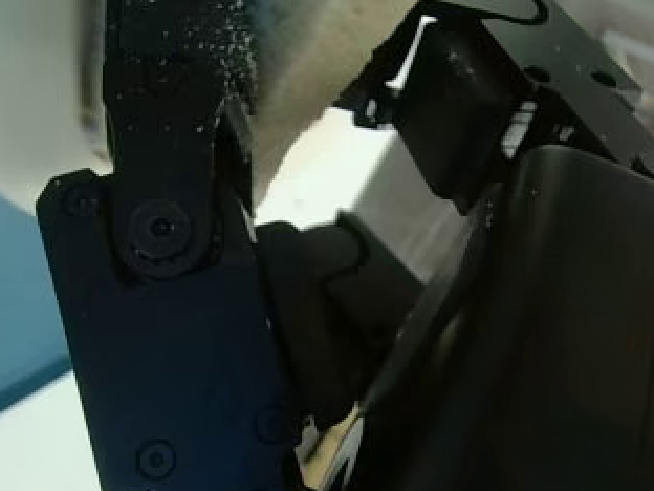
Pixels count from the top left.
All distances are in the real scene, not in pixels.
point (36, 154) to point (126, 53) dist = 8 centimeters
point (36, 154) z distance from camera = 15 centimeters
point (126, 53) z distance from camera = 8 centimeters
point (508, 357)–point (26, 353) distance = 42 centimeters
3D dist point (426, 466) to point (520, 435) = 1 centimeter
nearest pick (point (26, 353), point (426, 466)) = Point (426, 466)
